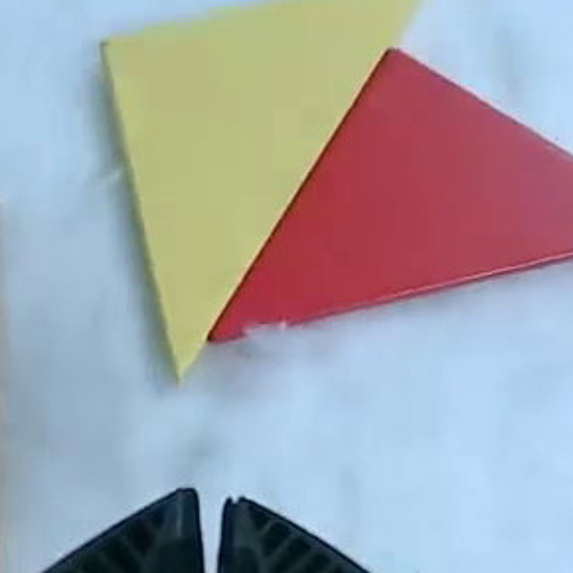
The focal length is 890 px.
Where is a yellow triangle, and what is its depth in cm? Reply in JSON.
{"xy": [222, 139], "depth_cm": 17.9}
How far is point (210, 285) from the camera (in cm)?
18.0
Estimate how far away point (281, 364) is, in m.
0.185
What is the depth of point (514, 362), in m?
0.185
